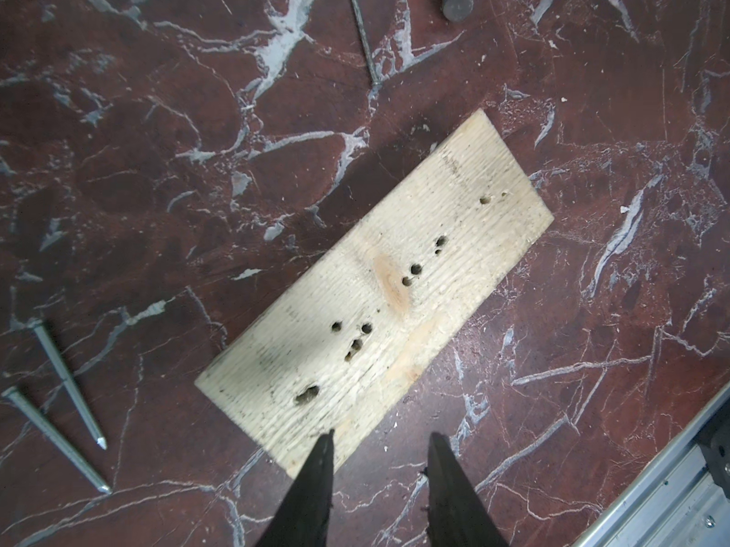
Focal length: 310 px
(1) Say the depth of the spot at pixel column 659, row 509. I need it in inches. Format: JSON
Solution: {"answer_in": 10.1}
(2) i need the depth for the spot at pixel column 182, row 212
I need it in inches. Format: JSON
Solution: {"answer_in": 6.9}
(3) The spot at pixel column 273, row 309 is less than 4.4 inches from camera, true? Format: JSON
Solution: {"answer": false}
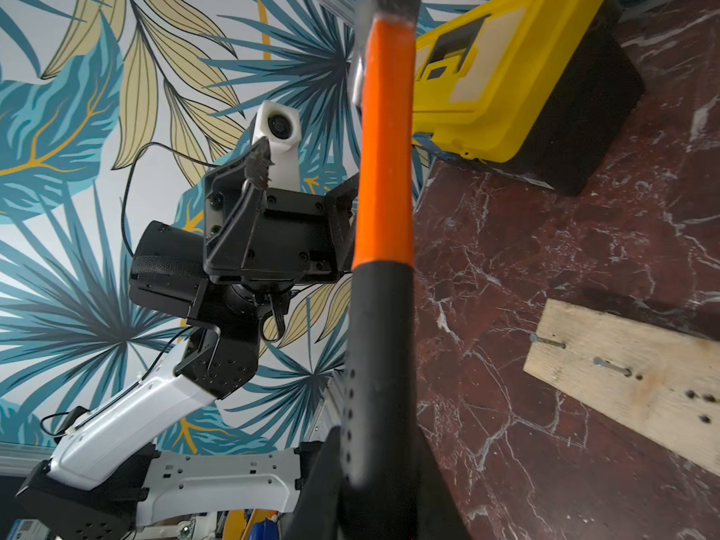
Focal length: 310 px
(4) Say the depth of the spot at pixel column 195, row 36. I need it in inches. Format: JSON
Solution: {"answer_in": 23.1}
(5) i need the depth for the spot at pixel column 565, row 480
I need it in inches. Format: JSON
Solution: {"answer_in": 12.0}
(6) The spot at pixel column 557, row 316 is less than 5.2 inches from camera, true? Format: JSON
Solution: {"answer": false}
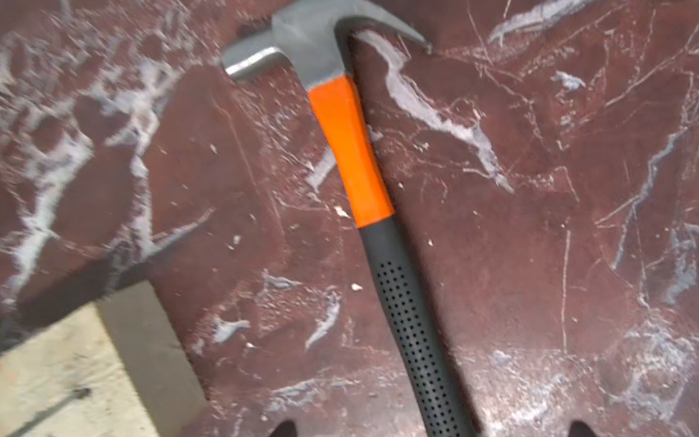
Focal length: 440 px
(7) Say the depth of the spot at pixel column 510, row 272. I need it in inches. Format: JSON
Solution: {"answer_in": 8.9}
(8) i need the depth for the spot at pixel column 140, row 315
I need it in inches. Format: JSON
Solution: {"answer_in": 11.1}
(9) The spot at pixel column 343, row 276 is less than 5.6 inches from camera, true? Format: JSON
Solution: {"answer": false}
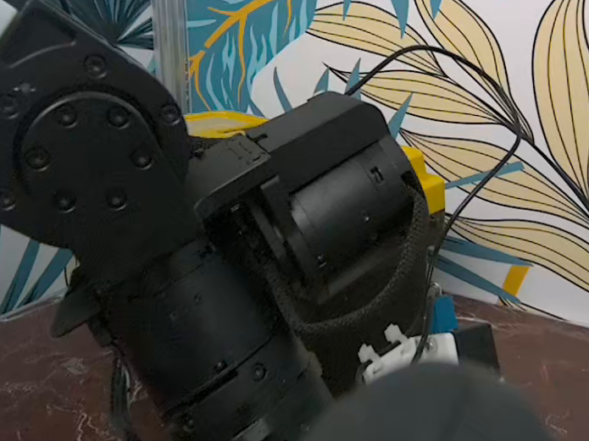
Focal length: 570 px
(10) Say the depth of the spot at pixel column 501, row 249. I need it in inches. Format: JSON
Solution: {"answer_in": 25.3}
(11) i need the depth for the spot at pixel column 81, row 152
I need it in inches. Format: JSON
Solution: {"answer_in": 7.1}
(12) The spot at pixel column 440, row 262 is less than 20 inches from camera, true? Format: JSON
Solution: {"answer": false}
